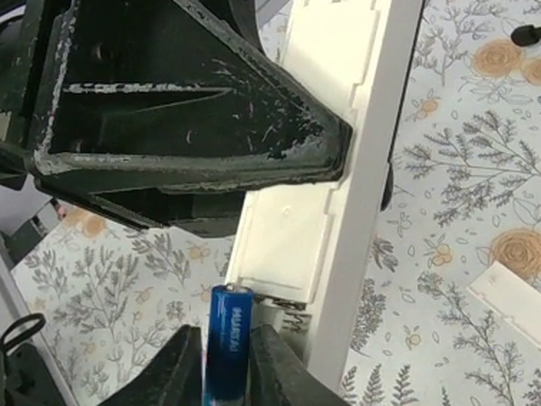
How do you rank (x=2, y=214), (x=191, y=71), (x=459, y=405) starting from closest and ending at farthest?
1. (x=191, y=71)
2. (x=459, y=405)
3. (x=2, y=214)

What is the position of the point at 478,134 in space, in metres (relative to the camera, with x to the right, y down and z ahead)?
(0.162, -0.053, 0.506)

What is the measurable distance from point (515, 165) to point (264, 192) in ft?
1.211

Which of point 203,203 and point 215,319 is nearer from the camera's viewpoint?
point 215,319

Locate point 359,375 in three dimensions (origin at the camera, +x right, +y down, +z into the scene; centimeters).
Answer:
(6.3, 12.3, 43.8)

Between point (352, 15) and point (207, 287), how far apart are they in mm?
400

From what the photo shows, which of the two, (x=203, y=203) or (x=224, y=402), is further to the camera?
(x=203, y=203)

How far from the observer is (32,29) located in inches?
7.35

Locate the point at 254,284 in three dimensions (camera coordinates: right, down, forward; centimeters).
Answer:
(-0.4, 2.0, 15.1)

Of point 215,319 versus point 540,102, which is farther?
point 540,102

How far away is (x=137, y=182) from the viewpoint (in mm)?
168

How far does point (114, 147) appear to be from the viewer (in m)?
0.174

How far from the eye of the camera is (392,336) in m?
0.444

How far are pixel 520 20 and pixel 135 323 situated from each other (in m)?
0.419

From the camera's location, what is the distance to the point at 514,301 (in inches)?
16.66

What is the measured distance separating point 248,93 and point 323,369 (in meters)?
0.070

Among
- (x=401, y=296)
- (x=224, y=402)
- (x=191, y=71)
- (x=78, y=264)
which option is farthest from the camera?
(x=78, y=264)

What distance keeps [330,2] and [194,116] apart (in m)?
0.045

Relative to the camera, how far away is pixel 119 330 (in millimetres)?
548

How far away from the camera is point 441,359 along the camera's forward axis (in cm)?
42.2

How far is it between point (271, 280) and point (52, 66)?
88mm

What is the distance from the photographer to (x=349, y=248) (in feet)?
0.490

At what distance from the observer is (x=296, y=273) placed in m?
0.146
